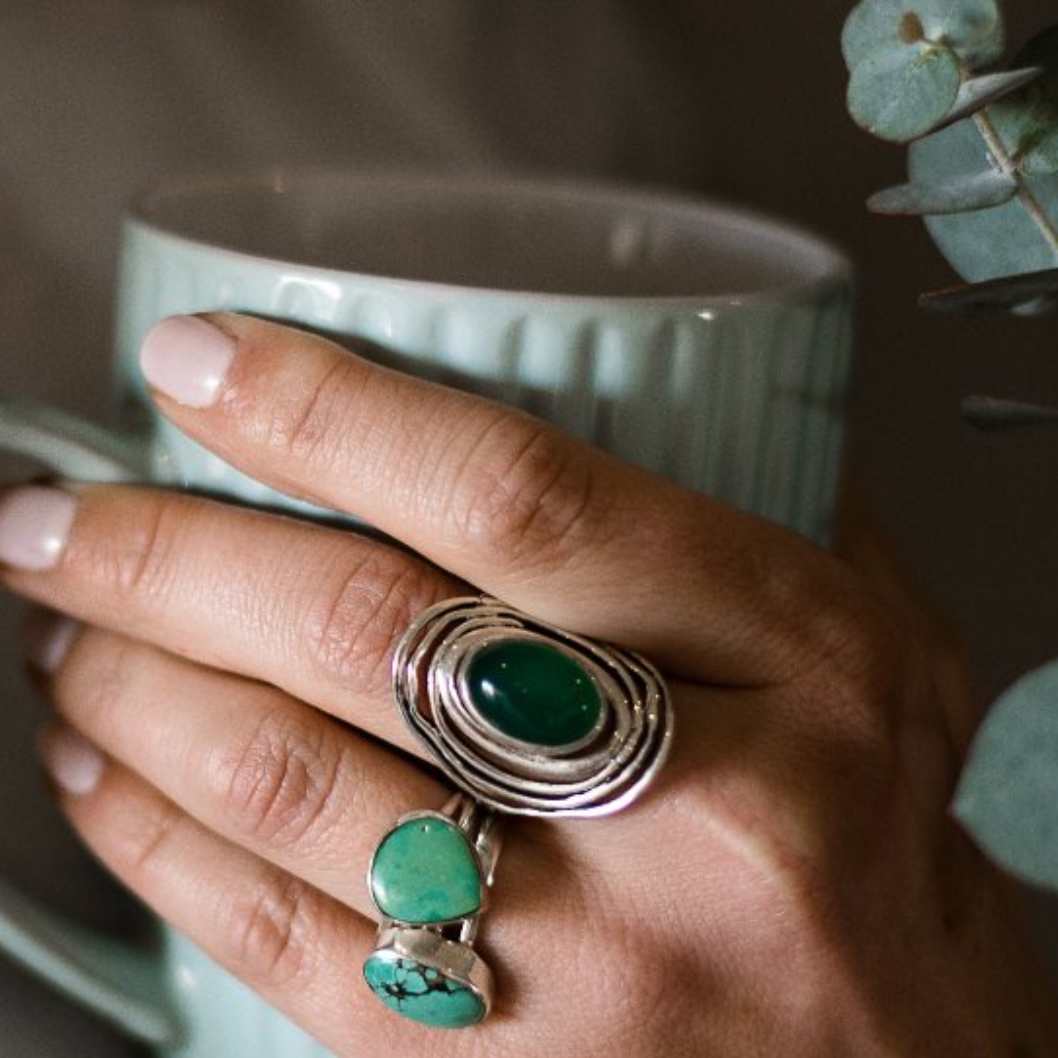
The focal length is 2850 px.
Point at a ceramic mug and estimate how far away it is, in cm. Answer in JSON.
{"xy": [438, 309], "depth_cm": 30.0}
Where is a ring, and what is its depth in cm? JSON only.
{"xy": [531, 709], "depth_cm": 28.9}
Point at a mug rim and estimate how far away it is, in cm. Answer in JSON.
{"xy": [524, 182], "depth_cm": 37.4}
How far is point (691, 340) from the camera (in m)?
0.303
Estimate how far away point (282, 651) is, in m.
0.303
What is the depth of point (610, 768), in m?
0.293
